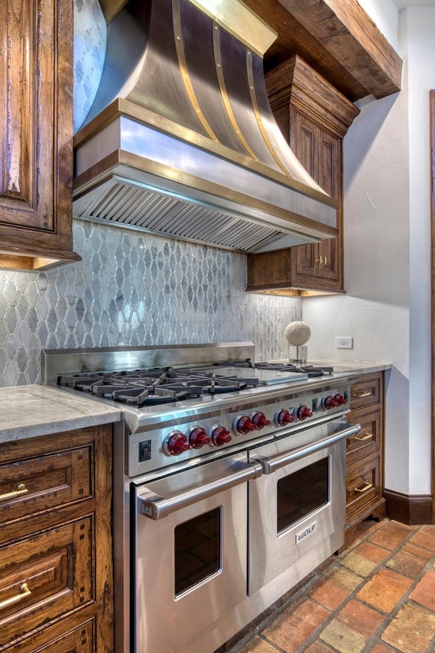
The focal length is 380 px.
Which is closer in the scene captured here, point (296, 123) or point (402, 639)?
point (402, 639)

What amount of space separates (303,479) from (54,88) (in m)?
1.80

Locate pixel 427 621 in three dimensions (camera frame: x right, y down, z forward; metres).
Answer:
(0.85, 1.19, 1.53)

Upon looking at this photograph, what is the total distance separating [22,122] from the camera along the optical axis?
120cm

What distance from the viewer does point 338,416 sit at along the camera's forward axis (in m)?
1.91

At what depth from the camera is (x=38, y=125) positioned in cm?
124

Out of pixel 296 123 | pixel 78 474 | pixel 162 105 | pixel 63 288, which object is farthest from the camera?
pixel 296 123

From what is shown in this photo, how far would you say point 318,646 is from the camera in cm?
140

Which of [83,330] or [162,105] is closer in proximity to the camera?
[162,105]

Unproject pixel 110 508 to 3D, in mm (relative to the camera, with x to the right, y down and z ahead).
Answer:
(-310, 526, 1094)

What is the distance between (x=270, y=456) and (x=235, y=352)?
0.88 metres

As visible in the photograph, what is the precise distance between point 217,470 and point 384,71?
2459 millimetres

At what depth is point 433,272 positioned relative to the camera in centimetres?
236

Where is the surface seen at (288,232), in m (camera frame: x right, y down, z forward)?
(0.37, -0.48, 1.96)

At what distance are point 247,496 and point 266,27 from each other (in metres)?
2.23

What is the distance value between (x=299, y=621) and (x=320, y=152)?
255 centimetres

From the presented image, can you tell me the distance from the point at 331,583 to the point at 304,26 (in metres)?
2.77

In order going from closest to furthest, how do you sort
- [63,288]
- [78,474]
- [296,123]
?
[78,474] < [63,288] < [296,123]

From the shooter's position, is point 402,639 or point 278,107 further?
point 278,107

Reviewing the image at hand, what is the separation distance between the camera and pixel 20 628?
3.03 ft

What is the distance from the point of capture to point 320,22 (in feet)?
6.37

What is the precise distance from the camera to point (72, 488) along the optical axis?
1.02 metres

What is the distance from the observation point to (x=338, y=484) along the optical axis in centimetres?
192
